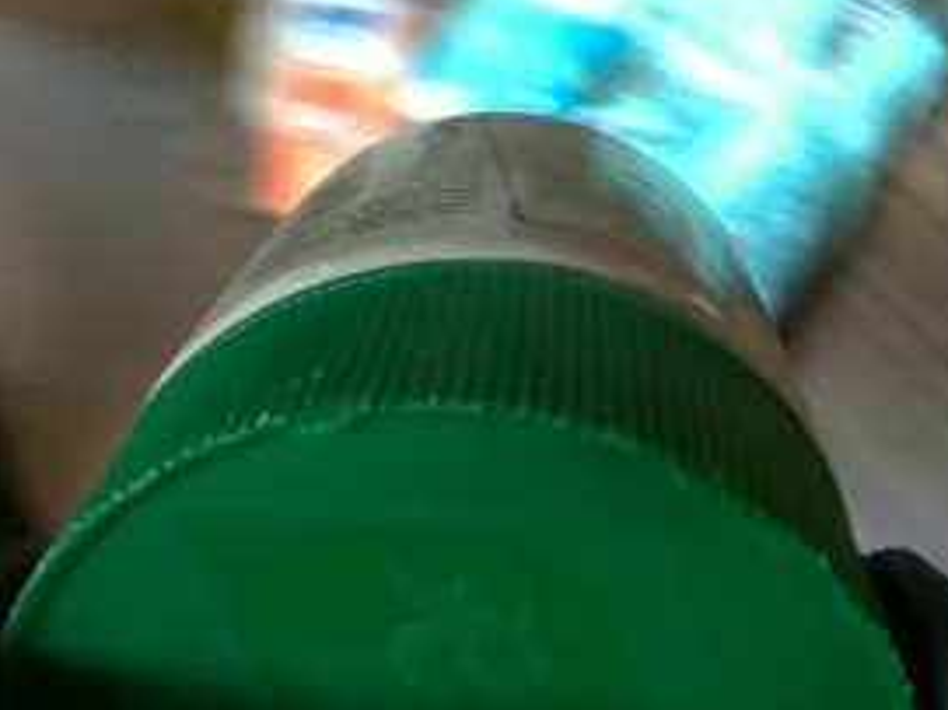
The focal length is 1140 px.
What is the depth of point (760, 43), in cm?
25.5
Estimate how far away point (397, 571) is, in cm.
7.2
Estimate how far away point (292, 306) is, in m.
0.086
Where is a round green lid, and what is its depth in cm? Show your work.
Position in the image: (446, 585)
Opposite edges: (56, 544), (847, 541)
Span in the image = √((847 - 56)² + (544 - 541)²) = 791 px
Real span ≈ 5.2 cm
Distance from the camera = focal length · real span / span in the image = 1140 · 5.2 / 791 = 7.5 cm
